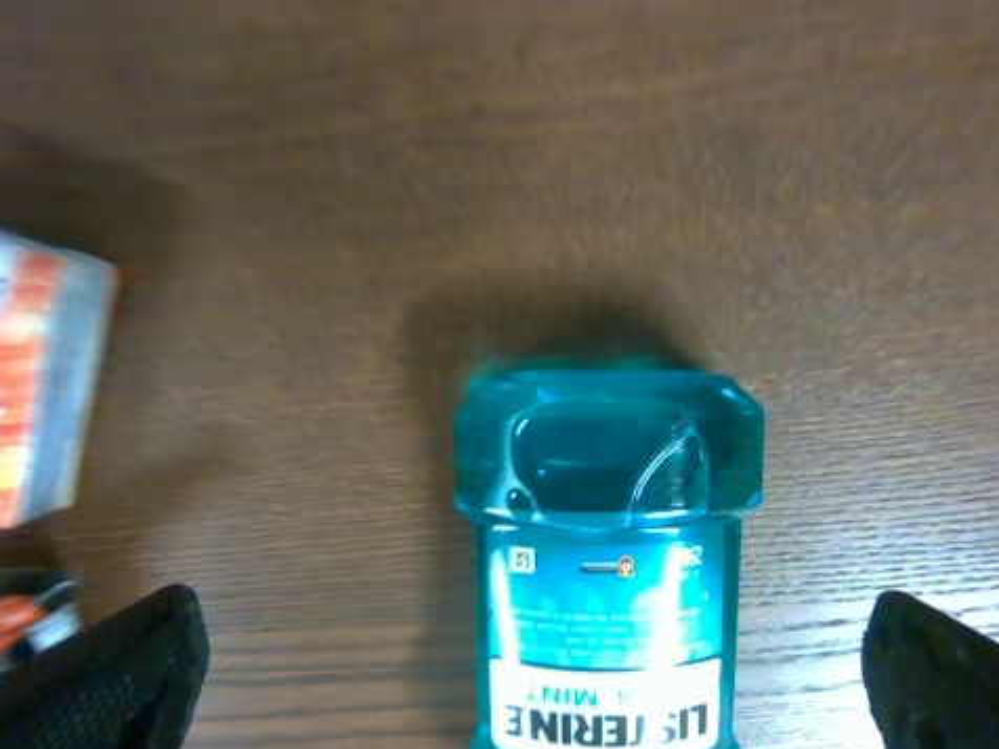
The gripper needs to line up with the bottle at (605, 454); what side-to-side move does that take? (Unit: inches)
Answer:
Right by 0.7 inches.
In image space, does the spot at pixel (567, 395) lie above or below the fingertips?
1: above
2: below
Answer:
1: above
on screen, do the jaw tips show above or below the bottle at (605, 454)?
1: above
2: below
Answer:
2: below
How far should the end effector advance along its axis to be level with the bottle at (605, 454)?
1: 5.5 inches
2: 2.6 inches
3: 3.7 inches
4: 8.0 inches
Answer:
2: 2.6 inches
